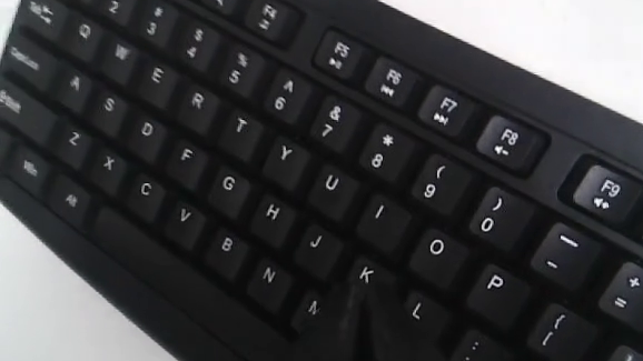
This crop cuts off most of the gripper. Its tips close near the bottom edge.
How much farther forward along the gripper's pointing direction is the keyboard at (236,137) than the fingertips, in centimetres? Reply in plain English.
Along the tool axis, the keyboard at (236,137) sits beyond the tool tip by 7.9 cm.
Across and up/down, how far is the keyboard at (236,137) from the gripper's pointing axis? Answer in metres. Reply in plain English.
To line the gripper up with the keyboard at (236,137) in its own frame, it should move 0.040 m to the left and 0.029 m up.
